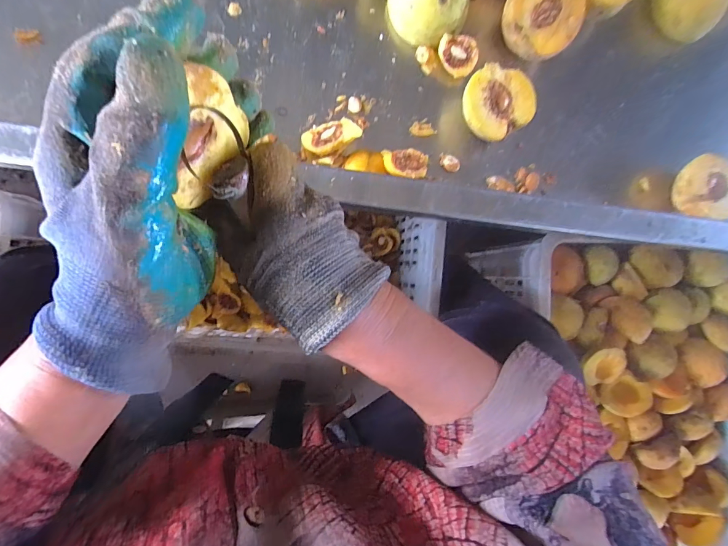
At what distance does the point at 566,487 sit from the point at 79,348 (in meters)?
0.26

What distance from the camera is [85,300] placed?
0.494 ft

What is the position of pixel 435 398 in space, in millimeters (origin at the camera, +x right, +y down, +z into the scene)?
(41, 73, 215)

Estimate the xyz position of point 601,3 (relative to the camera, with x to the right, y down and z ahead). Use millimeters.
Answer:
(214, -243, 336)

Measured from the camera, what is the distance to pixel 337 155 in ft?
1.05

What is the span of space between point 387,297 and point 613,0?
359mm

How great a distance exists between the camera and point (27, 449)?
16.5 cm

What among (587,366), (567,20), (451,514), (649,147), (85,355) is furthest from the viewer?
(587,366)

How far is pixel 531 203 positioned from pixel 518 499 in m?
0.21

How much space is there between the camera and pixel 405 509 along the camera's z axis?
0.25m

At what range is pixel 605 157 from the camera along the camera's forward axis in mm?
368

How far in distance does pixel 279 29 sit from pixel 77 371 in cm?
30.4

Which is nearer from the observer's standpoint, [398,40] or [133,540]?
[133,540]

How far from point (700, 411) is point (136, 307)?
2.412 ft

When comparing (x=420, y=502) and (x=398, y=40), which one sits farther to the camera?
(x=398, y=40)

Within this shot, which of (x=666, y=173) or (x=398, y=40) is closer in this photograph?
(x=398, y=40)

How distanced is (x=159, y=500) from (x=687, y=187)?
1.629 ft

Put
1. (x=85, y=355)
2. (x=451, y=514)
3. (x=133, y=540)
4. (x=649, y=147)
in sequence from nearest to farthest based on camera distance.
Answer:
(x=85, y=355), (x=133, y=540), (x=451, y=514), (x=649, y=147)

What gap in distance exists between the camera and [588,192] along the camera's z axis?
372 millimetres

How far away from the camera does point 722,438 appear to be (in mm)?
577

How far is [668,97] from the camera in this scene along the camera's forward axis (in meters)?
0.40

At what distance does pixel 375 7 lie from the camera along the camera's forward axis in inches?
13.19

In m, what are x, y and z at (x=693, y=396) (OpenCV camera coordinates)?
(0.496, 0.186, 0.559)
